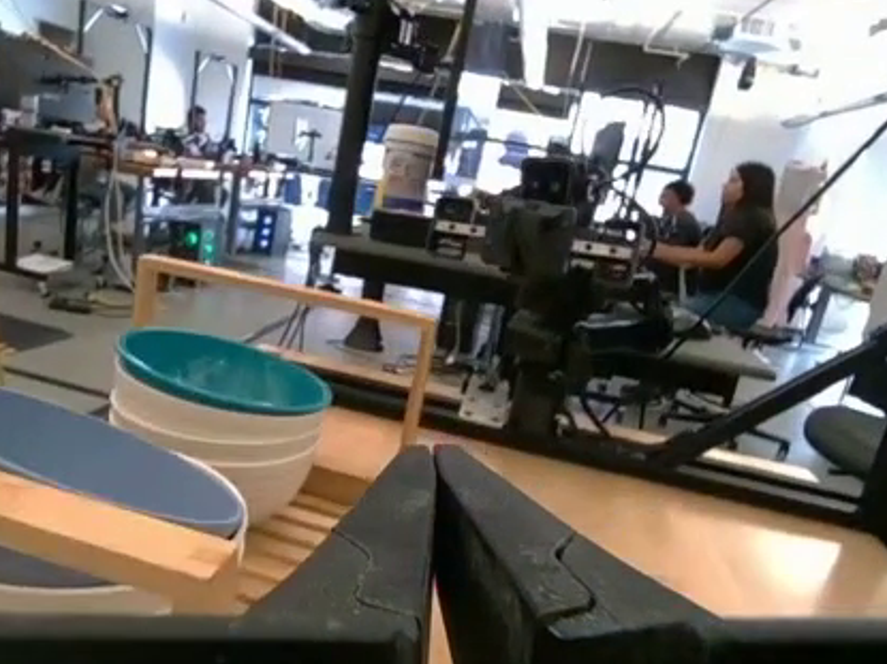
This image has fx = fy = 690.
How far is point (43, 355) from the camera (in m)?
3.174
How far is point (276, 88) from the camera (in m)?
4.809
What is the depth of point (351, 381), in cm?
84.5
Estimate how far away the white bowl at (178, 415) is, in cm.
43.1
